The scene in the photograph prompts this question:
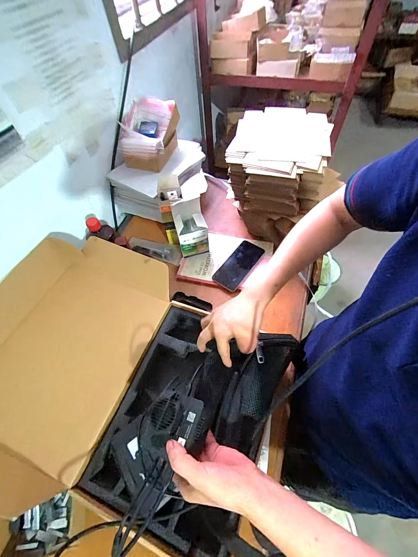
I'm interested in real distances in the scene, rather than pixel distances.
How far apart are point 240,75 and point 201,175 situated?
711 millimetres

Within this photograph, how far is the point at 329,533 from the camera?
257 mm

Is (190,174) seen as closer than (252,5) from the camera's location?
Yes

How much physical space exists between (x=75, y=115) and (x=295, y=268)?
62.7 centimetres

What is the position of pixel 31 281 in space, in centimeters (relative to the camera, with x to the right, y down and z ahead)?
(-38.9, 0.7, 53.9)

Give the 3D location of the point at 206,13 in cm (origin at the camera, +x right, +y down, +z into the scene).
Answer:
(-0.9, -105.6, 97.8)

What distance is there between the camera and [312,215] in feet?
1.324

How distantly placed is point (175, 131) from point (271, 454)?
2.862 ft

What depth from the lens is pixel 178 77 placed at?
986 millimetres

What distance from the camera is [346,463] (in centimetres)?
38.1

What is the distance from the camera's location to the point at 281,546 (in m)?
0.256

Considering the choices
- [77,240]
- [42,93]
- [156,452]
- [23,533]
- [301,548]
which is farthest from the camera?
[77,240]

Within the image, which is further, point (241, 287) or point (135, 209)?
point (135, 209)

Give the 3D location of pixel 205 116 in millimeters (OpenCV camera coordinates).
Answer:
(-18, -847, 1286)

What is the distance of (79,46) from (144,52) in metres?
0.288

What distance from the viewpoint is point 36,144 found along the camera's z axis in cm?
52.8

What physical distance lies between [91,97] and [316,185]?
1.975 ft

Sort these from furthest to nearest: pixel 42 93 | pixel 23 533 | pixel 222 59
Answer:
pixel 222 59
pixel 42 93
pixel 23 533

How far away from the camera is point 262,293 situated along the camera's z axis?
39.2cm

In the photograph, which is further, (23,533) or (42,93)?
(42,93)

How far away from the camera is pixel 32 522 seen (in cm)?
42.8

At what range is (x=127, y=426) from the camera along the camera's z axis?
0.426 m

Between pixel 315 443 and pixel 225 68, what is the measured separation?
1.293 meters
